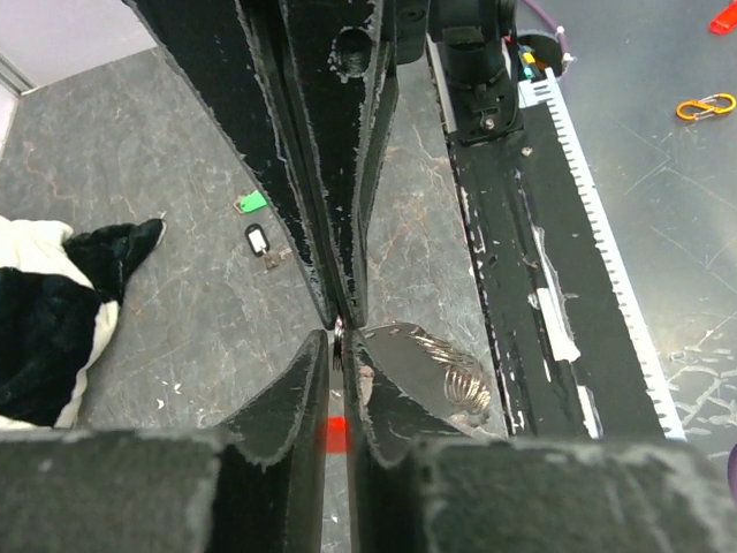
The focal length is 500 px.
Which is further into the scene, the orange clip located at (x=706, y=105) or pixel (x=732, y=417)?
The orange clip located at (x=706, y=105).
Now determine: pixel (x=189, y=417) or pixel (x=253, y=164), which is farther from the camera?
Pixel (x=189, y=417).
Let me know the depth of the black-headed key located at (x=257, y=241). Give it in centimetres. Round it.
Approx. 58 centimetres.
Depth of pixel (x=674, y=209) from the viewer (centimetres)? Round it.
Approx. 48 centimetres.
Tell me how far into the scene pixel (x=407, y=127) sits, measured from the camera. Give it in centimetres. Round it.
Approx. 60 centimetres.
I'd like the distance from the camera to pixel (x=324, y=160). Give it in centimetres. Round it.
Approx. 11 centimetres.
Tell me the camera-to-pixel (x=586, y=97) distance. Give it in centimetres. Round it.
Approx. 55 centimetres.
